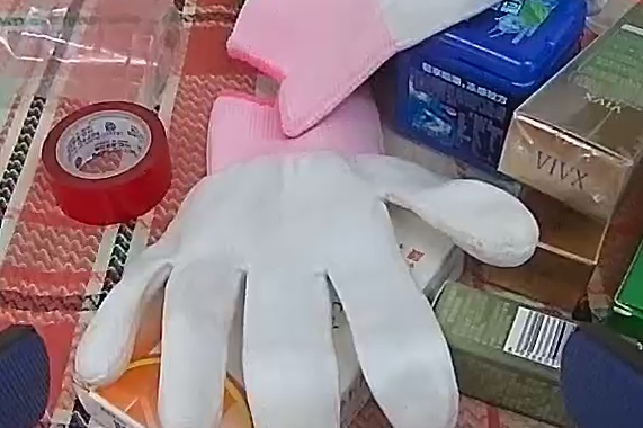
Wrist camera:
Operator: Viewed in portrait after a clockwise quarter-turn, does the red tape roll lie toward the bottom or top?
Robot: top
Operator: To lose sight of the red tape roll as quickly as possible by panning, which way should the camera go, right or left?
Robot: right
